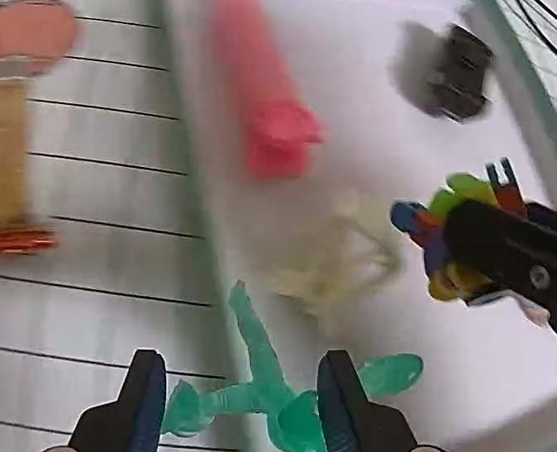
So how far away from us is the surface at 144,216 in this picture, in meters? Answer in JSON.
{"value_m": 0.214}

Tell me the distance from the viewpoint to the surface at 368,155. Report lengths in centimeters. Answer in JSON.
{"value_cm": 25.8}

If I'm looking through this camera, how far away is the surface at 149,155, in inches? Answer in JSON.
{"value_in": 8.9}

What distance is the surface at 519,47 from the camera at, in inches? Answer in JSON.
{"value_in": 11.9}

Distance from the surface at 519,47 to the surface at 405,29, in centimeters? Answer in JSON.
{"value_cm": 8.1}

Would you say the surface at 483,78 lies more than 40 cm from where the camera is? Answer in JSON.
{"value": false}

